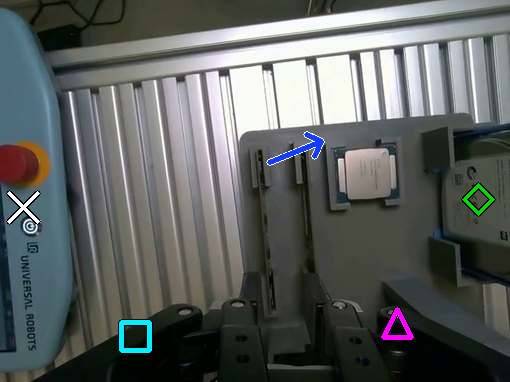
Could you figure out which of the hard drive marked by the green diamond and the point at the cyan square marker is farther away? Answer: the hard drive marked by the green diamond
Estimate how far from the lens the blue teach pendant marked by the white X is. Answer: 25.0 centimeters
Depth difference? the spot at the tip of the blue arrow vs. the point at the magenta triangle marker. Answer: 18.1 centimeters
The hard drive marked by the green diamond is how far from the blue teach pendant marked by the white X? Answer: 35.1 centimeters
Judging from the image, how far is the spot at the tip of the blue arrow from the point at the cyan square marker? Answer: 22.9 centimeters
